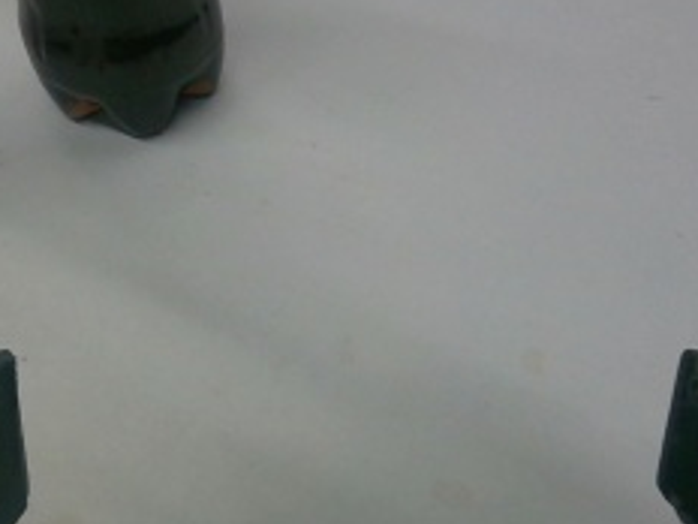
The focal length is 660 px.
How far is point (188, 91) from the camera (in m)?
0.22
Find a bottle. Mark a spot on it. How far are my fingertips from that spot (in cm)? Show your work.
Where the fingertips would meet: at (330, 369), depth ~ 11.2 cm
Bottle: at (121, 25), depth ~ 18.4 cm
Ahead = object depth - fingertip depth = 18.4 - 11.2 = 7.2 cm
Right of the fingertips ~ -5.3 cm
Down from the fingertips ~ -9.3 cm
Straight-line distance = sqrt(ahead**2 + right**2 + down**2) = sqrt(7.2**2 + (-5.3)**2 + (-9.3)**2) = 12.9 cm
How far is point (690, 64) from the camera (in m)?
0.23
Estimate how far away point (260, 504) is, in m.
0.15
